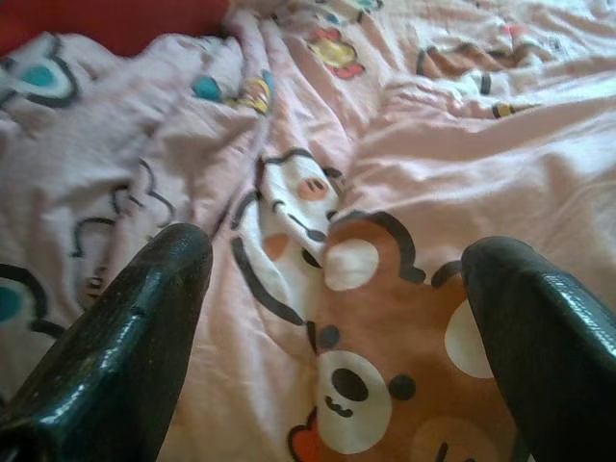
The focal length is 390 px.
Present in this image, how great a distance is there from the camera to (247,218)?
1.074 feet

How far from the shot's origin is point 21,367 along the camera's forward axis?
0.287 metres

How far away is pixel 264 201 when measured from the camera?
1.131 feet

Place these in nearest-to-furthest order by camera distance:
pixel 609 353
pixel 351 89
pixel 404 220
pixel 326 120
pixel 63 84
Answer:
pixel 609 353 → pixel 404 220 → pixel 63 84 → pixel 326 120 → pixel 351 89

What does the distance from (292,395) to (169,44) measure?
0.393 m

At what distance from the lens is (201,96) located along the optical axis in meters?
0.361

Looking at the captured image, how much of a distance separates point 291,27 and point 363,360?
570 millimetres

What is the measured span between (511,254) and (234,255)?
0.795ft

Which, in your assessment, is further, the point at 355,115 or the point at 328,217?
the point at 355,115

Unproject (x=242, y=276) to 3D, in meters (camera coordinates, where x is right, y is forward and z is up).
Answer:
(-0.051, 0.292, -0.035)

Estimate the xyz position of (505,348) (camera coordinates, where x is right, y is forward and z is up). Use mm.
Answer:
(42, 82, -25)

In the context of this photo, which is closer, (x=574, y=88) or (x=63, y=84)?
(x=63, y=84)

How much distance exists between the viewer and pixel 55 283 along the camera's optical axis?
28.0 centimetres

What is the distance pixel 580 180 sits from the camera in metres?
0.216

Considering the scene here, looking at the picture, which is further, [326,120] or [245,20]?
[245,20]

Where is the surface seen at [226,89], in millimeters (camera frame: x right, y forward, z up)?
(-83, 386, 141)

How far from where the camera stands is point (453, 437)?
222 millimetres

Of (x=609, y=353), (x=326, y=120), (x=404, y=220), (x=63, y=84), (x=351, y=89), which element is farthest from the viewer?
(x=351, y=89)

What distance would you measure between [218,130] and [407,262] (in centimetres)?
20.6

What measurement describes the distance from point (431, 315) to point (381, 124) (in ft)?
0.652

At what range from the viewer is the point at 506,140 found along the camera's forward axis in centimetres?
29.1

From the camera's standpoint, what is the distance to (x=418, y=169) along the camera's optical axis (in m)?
0.309

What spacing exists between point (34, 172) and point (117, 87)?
0.107m
